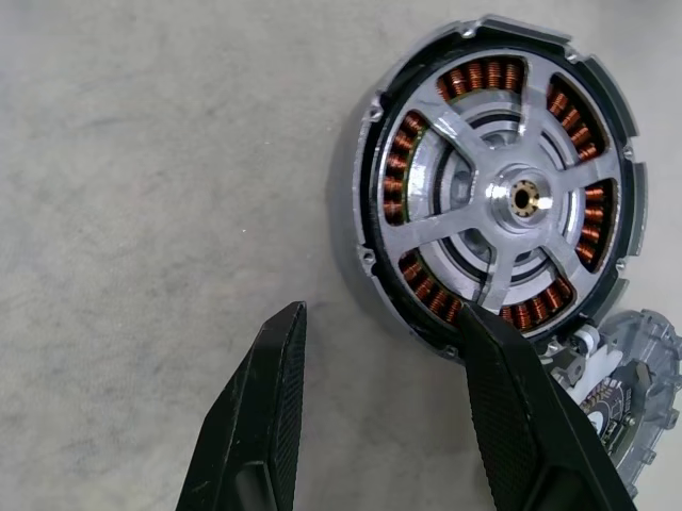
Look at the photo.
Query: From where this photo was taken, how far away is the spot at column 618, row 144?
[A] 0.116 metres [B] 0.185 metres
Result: A
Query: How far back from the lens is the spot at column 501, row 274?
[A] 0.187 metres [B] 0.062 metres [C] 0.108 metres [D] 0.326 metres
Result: C
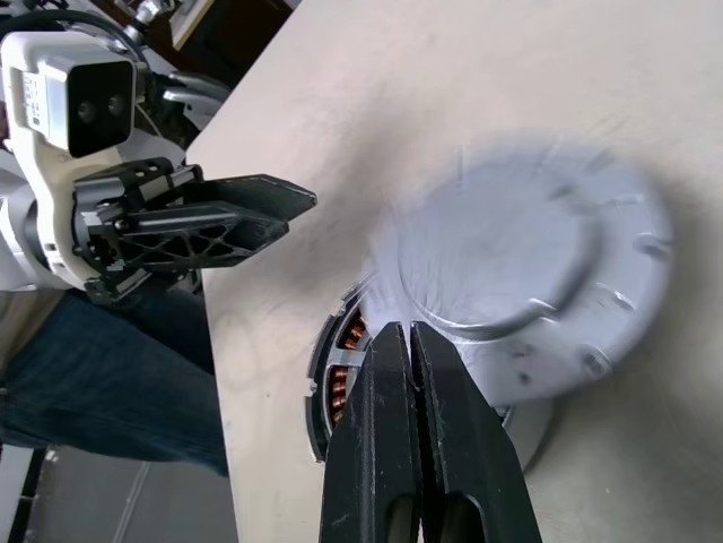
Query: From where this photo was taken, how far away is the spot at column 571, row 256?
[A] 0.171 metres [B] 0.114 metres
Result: B
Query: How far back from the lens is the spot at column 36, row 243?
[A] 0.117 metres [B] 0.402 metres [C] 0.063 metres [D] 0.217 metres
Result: D
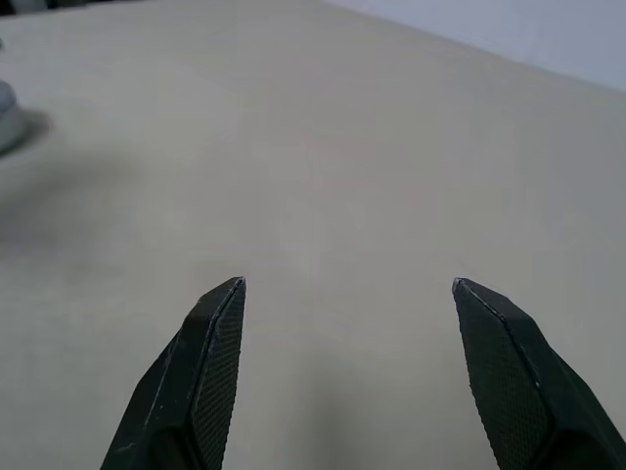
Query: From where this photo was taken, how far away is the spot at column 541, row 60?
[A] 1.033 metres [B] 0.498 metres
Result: B
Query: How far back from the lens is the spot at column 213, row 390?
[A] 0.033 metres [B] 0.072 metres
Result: B
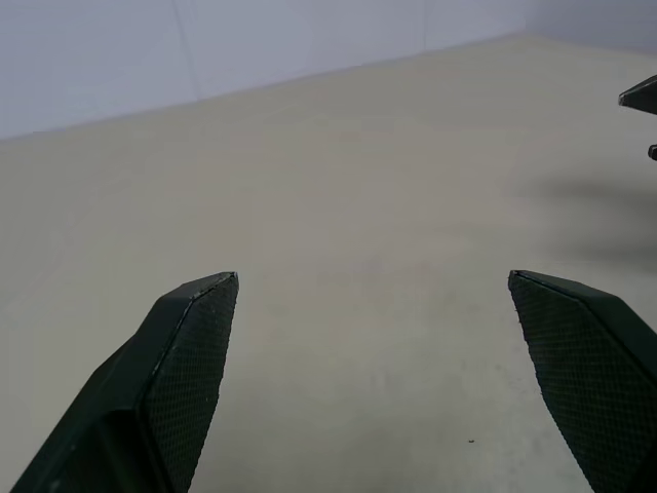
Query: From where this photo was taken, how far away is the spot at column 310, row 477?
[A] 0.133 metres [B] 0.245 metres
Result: A
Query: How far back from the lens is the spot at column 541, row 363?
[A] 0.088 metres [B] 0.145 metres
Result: A
